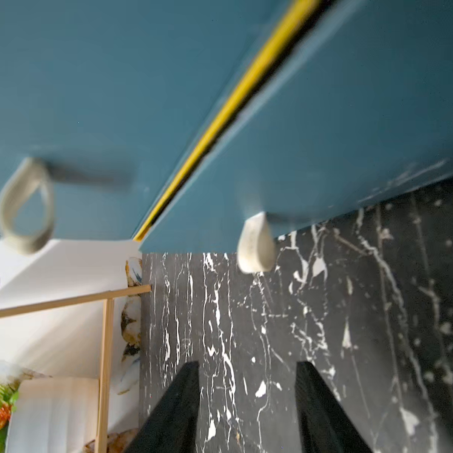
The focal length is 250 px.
<question>wrist view, how much up or down to line the jaws with the yellow strip seen at (x=287, y=27)?
(A) down 9.6 centimeters
(B) up 9.6 centimeters</question>
<answer>(B)</answer>
<question>By how much, and which way, is the yellow strip seen at (x=287, y=27) off to the side of the gripper?</question>
<answer>Right 0.5 centimeters</answer>
